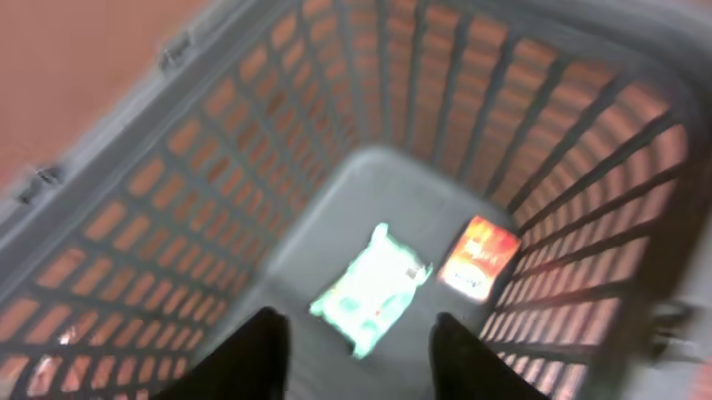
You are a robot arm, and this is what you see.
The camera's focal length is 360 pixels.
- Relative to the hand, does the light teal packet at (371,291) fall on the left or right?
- Right.
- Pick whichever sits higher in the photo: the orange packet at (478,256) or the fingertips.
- The orange packet at (478,256).
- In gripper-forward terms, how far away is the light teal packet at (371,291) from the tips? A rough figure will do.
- 23 cm.
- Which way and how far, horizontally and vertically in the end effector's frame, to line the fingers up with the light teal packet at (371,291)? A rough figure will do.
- 1 cm right and 18 cm down.
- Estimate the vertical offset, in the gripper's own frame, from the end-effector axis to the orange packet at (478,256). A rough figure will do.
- 14 cm down.
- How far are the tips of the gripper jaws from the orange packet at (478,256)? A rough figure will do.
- 29 cm.
